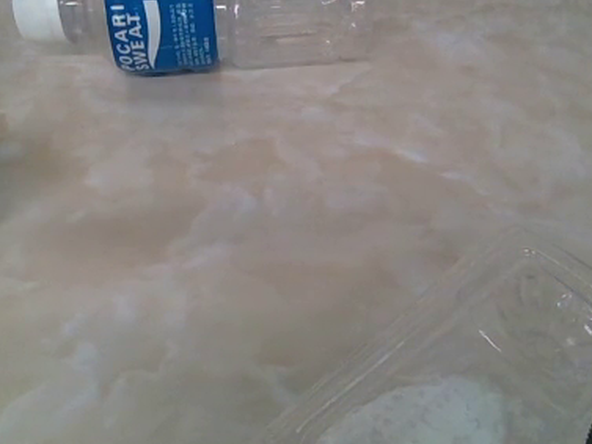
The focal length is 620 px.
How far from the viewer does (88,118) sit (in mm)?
276

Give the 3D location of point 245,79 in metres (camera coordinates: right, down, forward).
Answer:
(-0.025, -0.070, 0.299)

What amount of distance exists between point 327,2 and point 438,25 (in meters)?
0.086

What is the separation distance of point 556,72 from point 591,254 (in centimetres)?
11.8

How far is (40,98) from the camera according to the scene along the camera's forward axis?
0.285 meters

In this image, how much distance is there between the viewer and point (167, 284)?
21.8cm

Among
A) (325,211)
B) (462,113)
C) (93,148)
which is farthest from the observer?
(462,113)

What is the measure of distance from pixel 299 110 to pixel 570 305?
14.0 centimetres

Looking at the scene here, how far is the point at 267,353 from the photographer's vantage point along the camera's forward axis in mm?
202

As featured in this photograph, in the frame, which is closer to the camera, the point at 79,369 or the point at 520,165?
the point at 79,369

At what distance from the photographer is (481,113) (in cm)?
28.5

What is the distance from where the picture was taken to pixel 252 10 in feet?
0.880

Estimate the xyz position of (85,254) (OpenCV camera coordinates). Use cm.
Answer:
(-7.7, 1.2, 22.6)

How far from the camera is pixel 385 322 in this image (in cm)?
21.0

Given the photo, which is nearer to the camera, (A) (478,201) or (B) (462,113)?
(A) (478,201)

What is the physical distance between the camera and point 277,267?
0.225 meters

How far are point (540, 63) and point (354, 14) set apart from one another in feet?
0.337

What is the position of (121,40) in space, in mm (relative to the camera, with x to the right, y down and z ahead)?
(-75, -79, 261)

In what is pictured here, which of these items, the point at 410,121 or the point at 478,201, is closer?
the point at 478,201

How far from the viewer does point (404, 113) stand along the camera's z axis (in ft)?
0.932

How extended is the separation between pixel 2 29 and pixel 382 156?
0.711ft

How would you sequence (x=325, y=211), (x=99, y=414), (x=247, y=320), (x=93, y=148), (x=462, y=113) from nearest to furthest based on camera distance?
(x=99, y=414) < (x=247, y=320) < (x=325, y=211) < (x=93, y=148) < (x=462, y=113)
